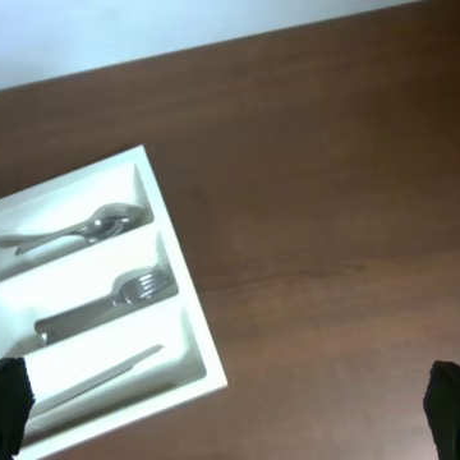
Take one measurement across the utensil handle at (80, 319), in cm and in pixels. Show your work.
True size ≈ 9.6 cm
Edges: (38, 334), (108, 310)
Size in pixels = √((108 − 38)² + (334 − 310)²) = 74 px
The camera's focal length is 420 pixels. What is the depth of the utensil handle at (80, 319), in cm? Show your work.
Distance = focal length × true size / size in pixels = 420 × 9.6 / 74 = 54.5 cm
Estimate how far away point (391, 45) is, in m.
0.653
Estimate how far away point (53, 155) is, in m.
0.636
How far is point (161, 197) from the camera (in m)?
0.552
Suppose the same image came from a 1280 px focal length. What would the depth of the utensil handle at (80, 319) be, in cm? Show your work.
Distance = focal length × true size / size in pixels = 1280 × 9.6 / 74 = 166.1 cm
